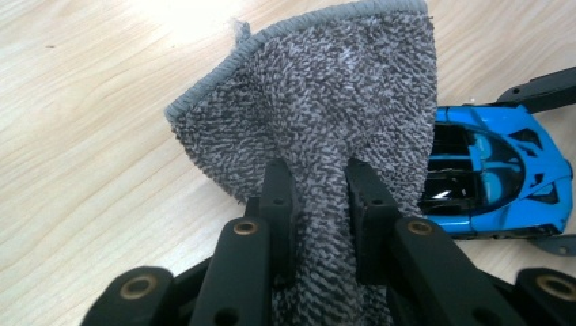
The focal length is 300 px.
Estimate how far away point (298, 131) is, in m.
0.085
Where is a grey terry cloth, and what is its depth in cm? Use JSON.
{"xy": [317, 98], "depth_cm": 8.6}
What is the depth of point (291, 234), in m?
0.072
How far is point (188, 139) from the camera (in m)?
0.097
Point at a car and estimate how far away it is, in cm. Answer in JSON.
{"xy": [496, 194], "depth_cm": 13.3}
